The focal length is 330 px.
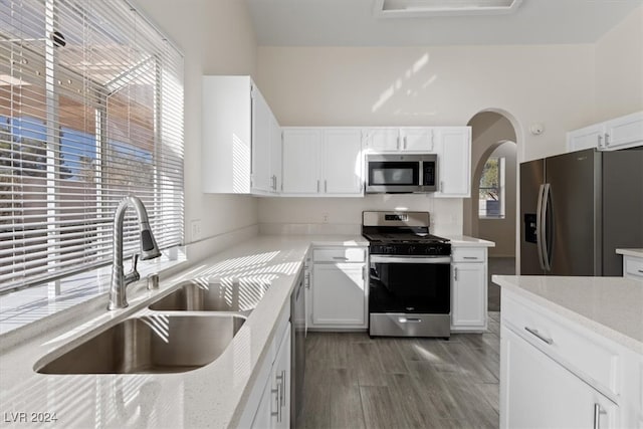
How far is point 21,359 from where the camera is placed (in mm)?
770

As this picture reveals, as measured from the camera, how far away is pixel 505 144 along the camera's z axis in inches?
291

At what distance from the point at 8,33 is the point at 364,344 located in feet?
9.55

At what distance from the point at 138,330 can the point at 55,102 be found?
769 millimetres

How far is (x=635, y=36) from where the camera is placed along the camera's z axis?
3.20 m

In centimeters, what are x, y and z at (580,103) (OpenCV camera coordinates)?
(290, -124, 369)

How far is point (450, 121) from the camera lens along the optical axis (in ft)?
12.3

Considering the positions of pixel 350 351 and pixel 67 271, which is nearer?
pixel 67 271

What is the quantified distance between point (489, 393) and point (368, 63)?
3.36 metres

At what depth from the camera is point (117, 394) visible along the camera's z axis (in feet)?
2.09

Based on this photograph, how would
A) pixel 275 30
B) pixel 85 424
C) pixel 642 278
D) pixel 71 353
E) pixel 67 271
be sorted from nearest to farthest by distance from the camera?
1. pixel 85 424
2. pixel 71 353
3. pixel 67 271
4. pixel 642 278
5. pixel 275 30

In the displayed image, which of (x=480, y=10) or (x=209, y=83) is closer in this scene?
(x=209, y=83)

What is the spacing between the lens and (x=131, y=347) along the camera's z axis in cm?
108

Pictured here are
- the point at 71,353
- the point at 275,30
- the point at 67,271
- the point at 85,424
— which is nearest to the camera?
the point at 85,424

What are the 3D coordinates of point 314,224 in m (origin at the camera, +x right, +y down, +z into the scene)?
(-0.08, 0.12, 3.80)

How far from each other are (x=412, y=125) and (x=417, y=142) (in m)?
0.44

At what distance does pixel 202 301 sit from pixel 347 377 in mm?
1337

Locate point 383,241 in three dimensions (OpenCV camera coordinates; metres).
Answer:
(0.58, 0.25, 3.08)

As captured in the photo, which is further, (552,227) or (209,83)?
(552,227)

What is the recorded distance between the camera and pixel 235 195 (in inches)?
113

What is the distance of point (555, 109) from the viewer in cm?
371

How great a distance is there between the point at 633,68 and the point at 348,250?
331 cm

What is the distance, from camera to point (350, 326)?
10.3ft
